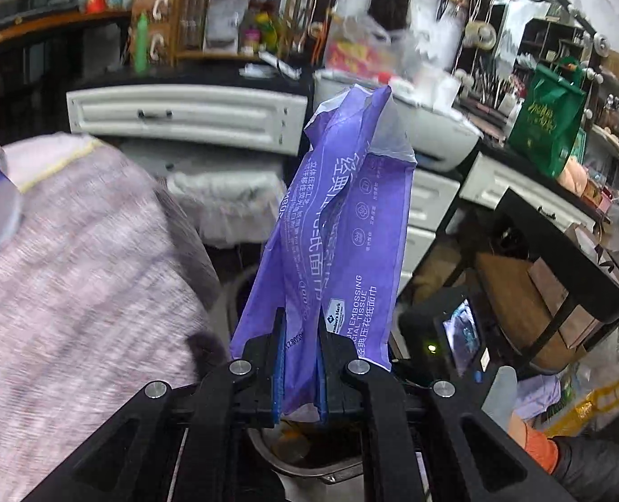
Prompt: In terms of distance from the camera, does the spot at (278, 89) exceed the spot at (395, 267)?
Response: yes

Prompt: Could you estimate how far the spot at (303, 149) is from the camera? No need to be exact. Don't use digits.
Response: six hundred fifty-five millimetres

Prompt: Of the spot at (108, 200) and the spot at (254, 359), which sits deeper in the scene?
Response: the spot at (108, 200)

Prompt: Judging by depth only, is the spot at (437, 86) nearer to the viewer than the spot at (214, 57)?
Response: yes

